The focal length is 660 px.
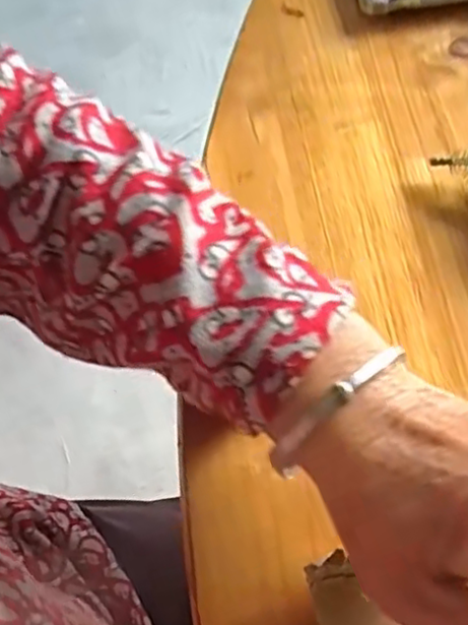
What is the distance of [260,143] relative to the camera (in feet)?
1.157

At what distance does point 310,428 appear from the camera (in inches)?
8.09

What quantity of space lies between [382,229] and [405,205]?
1.8cm

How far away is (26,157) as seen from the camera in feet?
0.786

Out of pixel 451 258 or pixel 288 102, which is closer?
pixel 451 258

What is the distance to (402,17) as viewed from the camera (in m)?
0.404

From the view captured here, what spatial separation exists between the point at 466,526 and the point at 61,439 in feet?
3.188

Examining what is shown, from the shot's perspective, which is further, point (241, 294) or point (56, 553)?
point (56, 553)

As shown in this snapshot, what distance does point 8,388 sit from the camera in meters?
1.072

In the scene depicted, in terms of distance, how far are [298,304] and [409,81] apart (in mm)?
218

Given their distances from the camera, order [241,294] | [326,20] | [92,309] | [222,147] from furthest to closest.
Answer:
1. [326,20]
2. [222,147]
3. [92,309]
4. [241,294]

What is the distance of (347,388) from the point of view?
0.672 ft

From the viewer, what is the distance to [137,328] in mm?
243

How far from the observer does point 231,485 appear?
0.264m

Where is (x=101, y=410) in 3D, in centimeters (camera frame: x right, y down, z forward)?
(-21.4, 16.1, 106.5)

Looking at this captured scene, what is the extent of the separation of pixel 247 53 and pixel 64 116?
17.8 cm

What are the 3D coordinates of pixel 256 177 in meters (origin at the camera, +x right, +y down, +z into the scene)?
(0.012, -0.064, 0.347)

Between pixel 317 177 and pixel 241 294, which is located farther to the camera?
pixel 317 177

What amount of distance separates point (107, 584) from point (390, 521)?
12.44 inches

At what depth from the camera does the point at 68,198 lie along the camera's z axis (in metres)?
0.238

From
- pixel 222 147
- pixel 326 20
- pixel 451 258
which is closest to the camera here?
pixel 451 258

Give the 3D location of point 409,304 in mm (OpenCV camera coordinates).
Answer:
(82, -2, 312)

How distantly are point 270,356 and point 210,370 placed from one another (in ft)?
0.069
